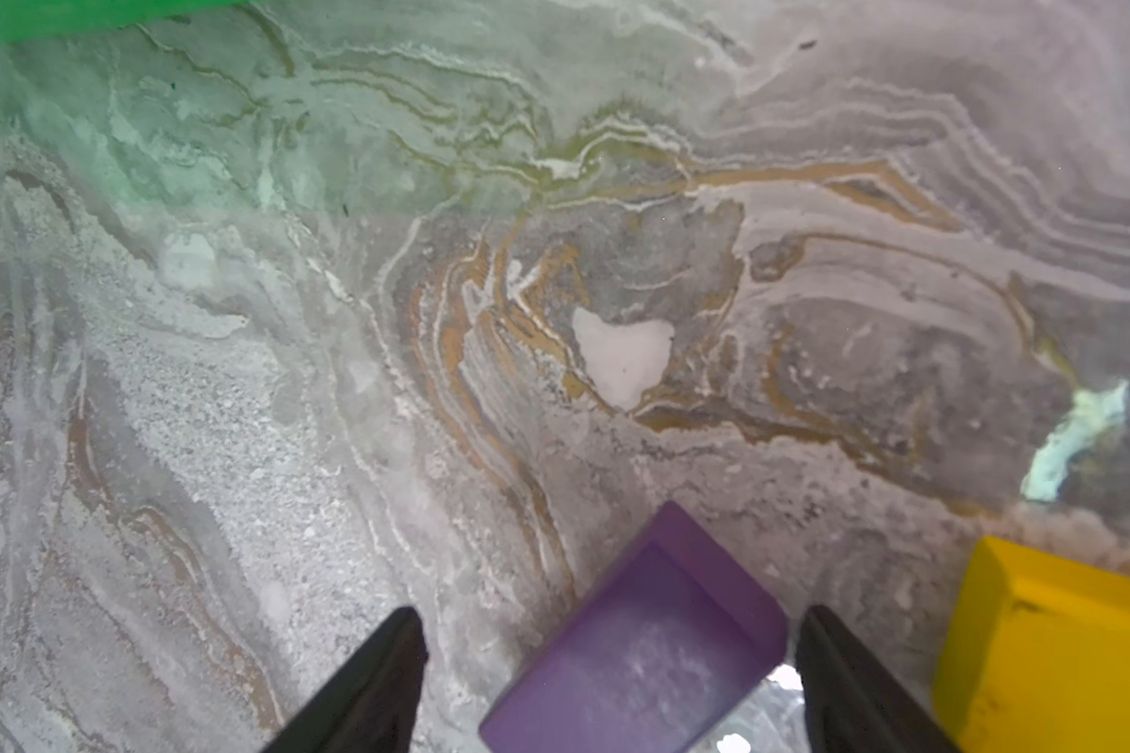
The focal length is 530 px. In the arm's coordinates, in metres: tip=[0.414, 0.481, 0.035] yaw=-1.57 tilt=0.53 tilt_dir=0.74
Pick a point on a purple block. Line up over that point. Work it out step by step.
Purple block: at (639, 683)
Going straight down, the gripper lands at: (609, 638)
Gap right in the image ~ 0.006 m
Gap up in the image ~ -0.007 m
Image right, in the arm's axes = (cos(yaw), sin(yaw)) = (cos(-1.57), sin(-1.57)) = (0.001, -1.000)
Image up, in the arm's axes = (-sin(yaw), cos(yaw)) = (1.000, 0.001)
Move = gap right * image right + gap up * image up = 0.006 * (0.001, -1.000) + (-0.007) * (1.000, 0.001) = (-0.007, -0.006) m
New position = tip + move = (0.414, 0.481) + (-0.007, -0.006) = (0.407, 0.475) m
Length of the move = sqrt((-0.007)**2 + (-0.006)**2) = 0.009 m
Lined up before moving (within 0.02 m)? 0.009 < 0.02, so yes
